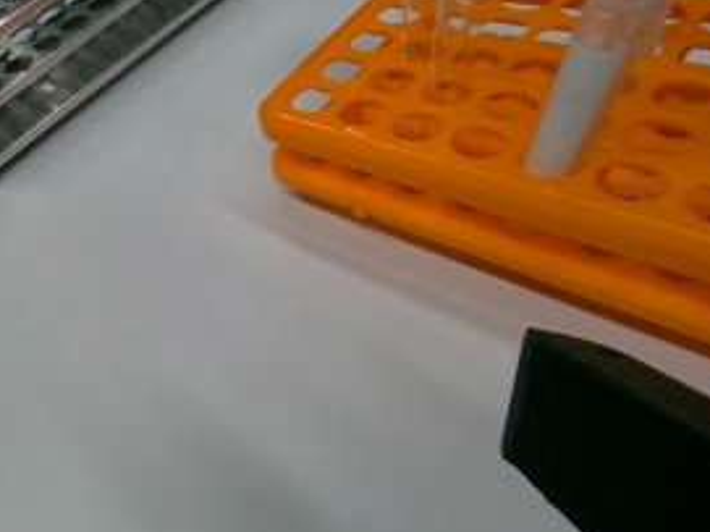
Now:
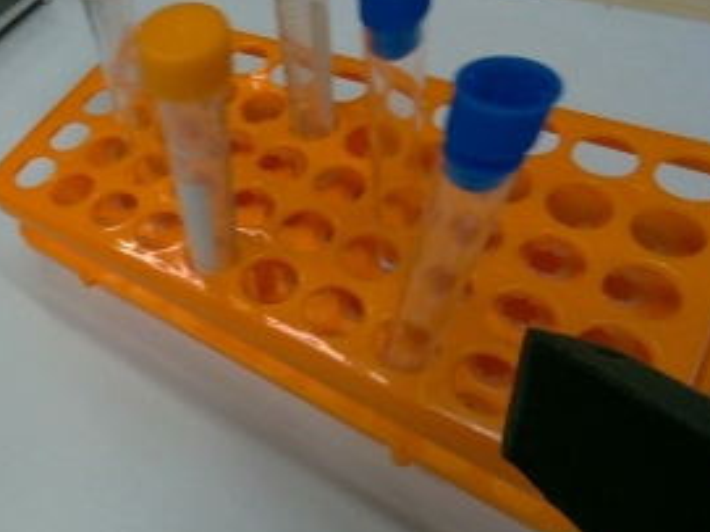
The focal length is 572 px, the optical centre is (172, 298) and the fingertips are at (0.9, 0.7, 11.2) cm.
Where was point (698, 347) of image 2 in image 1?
out of view
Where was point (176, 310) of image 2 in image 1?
[484, 235]
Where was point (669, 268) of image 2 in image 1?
out of view
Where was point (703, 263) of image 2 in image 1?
out of view
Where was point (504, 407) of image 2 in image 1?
out of view
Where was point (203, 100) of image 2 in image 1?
out of view
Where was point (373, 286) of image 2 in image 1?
out of view
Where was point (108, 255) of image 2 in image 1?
[409, 169]
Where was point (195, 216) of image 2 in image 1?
[581, 92]
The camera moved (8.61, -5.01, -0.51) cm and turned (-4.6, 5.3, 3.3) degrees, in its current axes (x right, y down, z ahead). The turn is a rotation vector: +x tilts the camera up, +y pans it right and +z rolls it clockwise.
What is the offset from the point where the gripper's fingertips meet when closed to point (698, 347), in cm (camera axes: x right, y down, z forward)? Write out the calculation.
Same point in image 1: out of view, so can't triangulate
Depth ≈ 14.3 cm
Right of the camera ≈ 13.3 cm
Down from the camera ≈ 1.2 cm
From the fingertips = (right, down, depth) - fingertips = (13.3, 1.2, 14.3) - (0.9, 0.7, 11.2) = (12.4, 0.5, 3.1) cm
Between the fingers? no
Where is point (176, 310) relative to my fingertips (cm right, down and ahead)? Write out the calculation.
Same point in image 1: (484, 235)
Lens distortion: small
Without the rotation = (484, 235) rotated by (4.6, -5.3, -3.3) degrees = (417, 176)
Shift in x = 417 - 176 = 241 px
Pixels from centre = 417 - 172 = 245 px
Depth = (focal length * move right - pixels from centre * move ahead) / shift = (572 * 8.61 - 245 * (-0.51)) / 241 = (4924.92 - (-124.95)) / 241 = 5049.87 / 241 = 21.0 cm
Right of the camera = (x - centre x) * depth / focal length = (176 - 172) * 21.0 / 572 = 0.1 cm
Down from the camera = (y - centre y) * depth / focal length = (310 - 298) * 21.0 / 572 = 0.4 cm
From the fingertips = (right, down, depth) - fingertips = (0.1, 0.4, 21.0) - (0.9, 0.7, 11.2) = (-0.8, -0.3, 9.8) cm
Between the fingers? no
